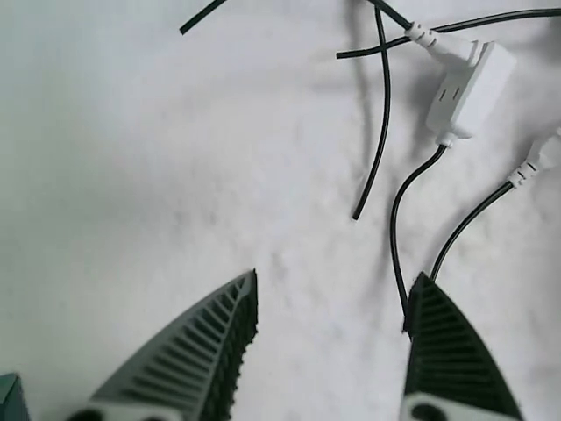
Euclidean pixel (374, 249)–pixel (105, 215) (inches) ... 6
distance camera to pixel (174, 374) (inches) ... 3
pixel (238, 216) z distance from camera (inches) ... 9
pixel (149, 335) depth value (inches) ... 9
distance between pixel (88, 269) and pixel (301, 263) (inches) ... 5
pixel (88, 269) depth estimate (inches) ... 9
